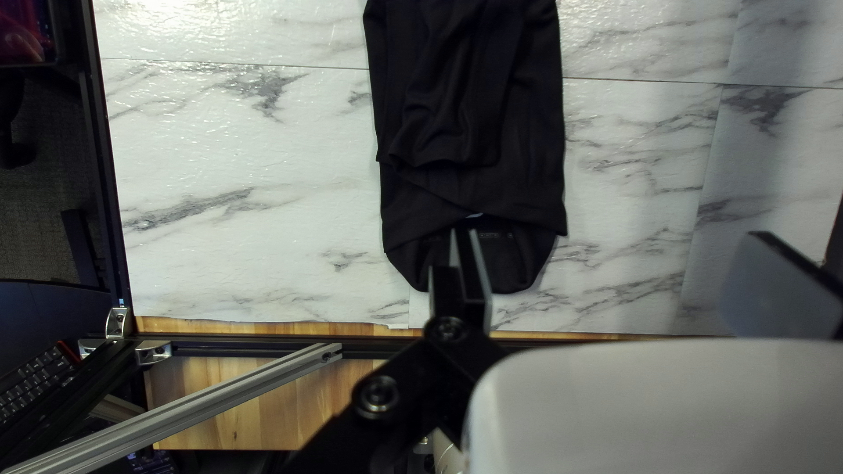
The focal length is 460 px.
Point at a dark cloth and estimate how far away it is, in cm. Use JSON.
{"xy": [463, 53], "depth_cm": 41.4}
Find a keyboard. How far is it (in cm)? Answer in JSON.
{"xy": [51, 366], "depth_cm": 69.9}
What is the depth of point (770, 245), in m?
0.132
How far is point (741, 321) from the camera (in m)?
0.140
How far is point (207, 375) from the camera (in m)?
0.543
